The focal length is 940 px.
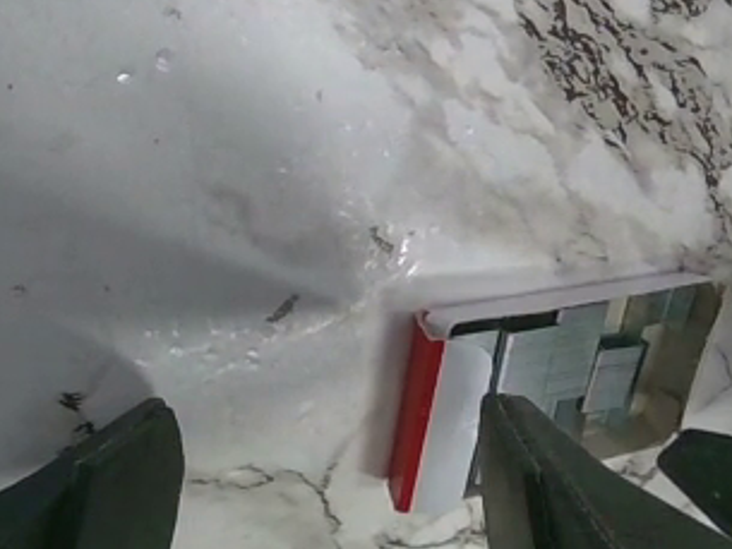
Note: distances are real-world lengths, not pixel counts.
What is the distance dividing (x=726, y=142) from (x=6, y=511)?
151 millimetres

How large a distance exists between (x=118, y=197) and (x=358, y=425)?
65 millimetres

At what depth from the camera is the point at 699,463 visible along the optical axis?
0.179 meters

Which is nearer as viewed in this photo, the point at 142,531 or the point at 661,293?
the point at 142,531

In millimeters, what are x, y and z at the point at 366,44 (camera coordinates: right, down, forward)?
(0, -34, 140)

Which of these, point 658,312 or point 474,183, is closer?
point 474,183

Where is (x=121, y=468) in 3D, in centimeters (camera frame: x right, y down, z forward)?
(-2.9, 2.3, 11.2)

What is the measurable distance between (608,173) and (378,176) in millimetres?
50

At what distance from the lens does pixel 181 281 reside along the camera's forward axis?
0.142 meters

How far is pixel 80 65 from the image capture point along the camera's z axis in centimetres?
12.1

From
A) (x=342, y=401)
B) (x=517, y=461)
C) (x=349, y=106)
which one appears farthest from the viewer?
(x=342, y=401)

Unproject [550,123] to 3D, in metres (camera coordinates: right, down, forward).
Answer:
(0.032, -0.026, 0.163)

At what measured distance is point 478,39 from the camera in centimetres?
14.9

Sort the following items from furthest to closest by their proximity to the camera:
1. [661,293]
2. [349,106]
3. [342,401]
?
[661,293], [342,401], [349,106]

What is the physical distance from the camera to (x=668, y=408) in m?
0.209

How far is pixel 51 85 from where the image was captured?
0.120 meters

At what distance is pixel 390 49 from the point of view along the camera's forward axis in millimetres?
142

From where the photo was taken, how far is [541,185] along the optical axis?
169mm

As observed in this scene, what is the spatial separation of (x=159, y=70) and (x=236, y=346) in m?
0.047

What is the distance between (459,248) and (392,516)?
2.33 inches

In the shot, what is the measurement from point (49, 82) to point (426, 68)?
0.186 ft

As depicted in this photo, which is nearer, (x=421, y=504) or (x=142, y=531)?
(x=142, y=531)

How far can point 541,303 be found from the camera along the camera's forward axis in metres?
0.179
